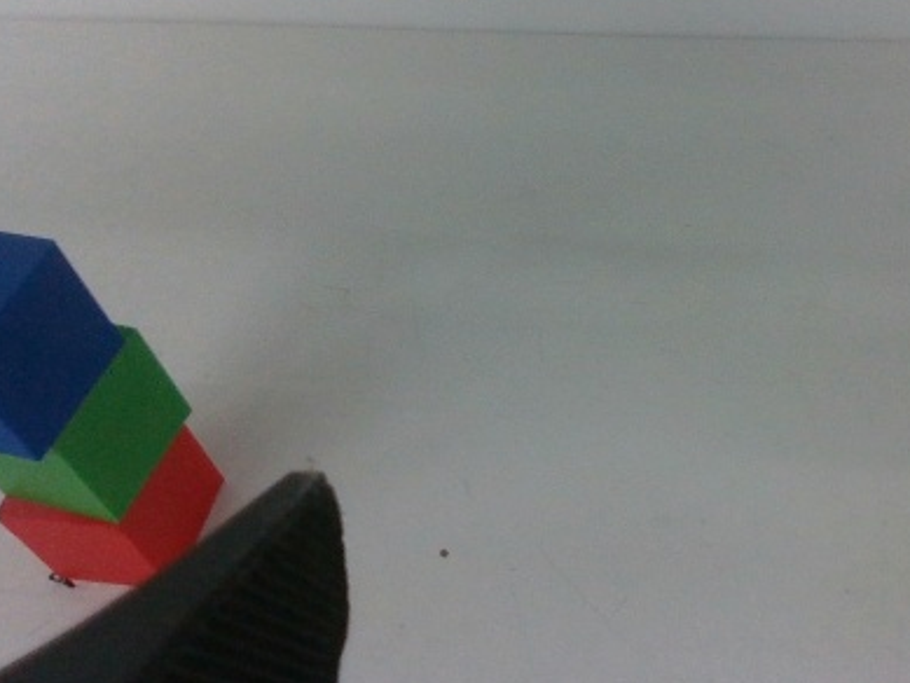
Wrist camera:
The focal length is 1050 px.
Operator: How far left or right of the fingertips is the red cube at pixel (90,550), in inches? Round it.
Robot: Left 8 in.
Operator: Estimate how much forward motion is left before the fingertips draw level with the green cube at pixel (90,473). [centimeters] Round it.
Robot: Around 20 cm.
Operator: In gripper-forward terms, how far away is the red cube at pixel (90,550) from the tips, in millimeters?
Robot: Around 226 mm.
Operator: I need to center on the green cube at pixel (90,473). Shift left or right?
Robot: Left.
